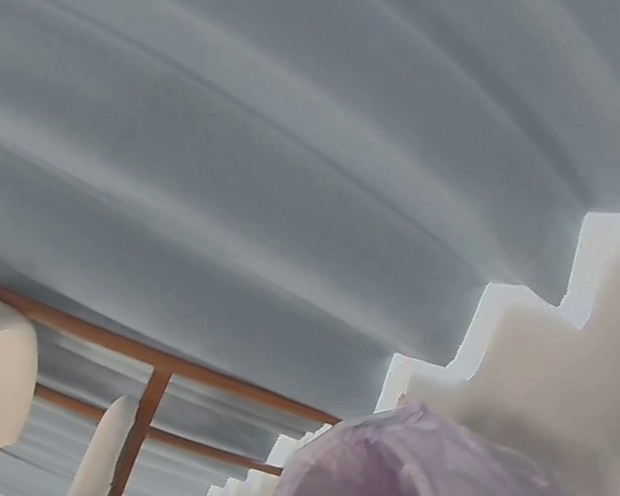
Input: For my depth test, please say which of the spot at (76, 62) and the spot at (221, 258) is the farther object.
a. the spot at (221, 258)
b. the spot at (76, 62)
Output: a
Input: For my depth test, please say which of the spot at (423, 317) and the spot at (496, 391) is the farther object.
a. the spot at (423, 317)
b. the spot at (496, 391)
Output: a
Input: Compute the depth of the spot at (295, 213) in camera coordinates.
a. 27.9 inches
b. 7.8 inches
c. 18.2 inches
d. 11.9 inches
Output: c
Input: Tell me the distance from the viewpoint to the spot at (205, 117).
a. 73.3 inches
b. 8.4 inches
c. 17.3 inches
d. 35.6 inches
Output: c
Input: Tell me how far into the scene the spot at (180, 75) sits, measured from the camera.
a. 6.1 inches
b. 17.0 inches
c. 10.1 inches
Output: b
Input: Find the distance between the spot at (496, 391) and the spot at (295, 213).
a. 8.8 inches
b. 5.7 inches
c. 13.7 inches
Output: c
